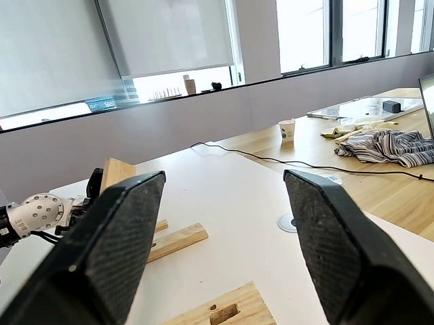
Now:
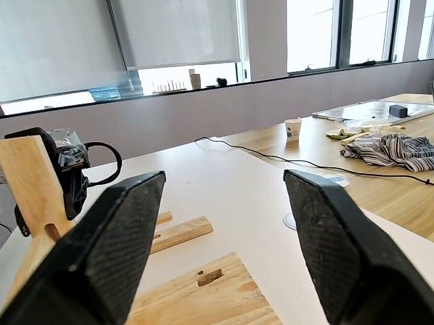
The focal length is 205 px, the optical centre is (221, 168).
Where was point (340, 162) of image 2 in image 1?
[334, 161]
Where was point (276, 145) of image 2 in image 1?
[271, 147]
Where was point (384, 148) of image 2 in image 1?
[377, 145]
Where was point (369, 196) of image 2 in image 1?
[362, 194]
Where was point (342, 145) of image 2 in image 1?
[336, 143]
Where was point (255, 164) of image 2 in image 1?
[251, 167]
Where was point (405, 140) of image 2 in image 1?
[398, 136]
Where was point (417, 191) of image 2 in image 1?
[410, 187]
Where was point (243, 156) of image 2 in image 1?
[238, 160]
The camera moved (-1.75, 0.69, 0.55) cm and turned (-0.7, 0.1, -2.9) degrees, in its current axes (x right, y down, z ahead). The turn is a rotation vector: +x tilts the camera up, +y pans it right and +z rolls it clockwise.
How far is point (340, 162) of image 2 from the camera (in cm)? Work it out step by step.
Match in image 1: (334, 161)
Lens distortion: small
Without the rotation = (334, 161) rotated by (0.7, -0.1, 2.9) degrees = (334, 164)
Parallax in x = 334 - 340 = -6 px, too small to triangulate
Depth: about 66.7 cm
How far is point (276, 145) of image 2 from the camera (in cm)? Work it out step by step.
Match in image 1: (271, 147)
Lens distortion: small
Without the rotation = (271, 147) rotated by (0.7, -0.1, 2.9) degrees = (272, 147)
Parallax in x = 272 - 276 = -4 px, too small to triangulate
Depth: about 92.3 cm
